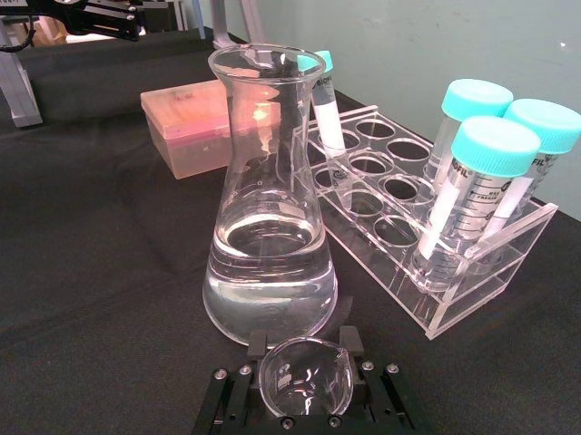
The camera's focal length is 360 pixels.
**Question:** Estimate the true distance between the large conical flask at (269,208) and point (14,142). [m] Digits only.
**Answer:** 0.354

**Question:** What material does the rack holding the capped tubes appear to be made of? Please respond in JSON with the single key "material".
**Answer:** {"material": "clear plastic"}

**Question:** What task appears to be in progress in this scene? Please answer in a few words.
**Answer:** Handling laboratory glassware

**Question:** Distance of the large conical flask at (269,208) from the lens? [m] Digits only.
**Answer:** 0.171

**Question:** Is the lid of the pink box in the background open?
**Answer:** No, the lid of the pink box appears to be closed.

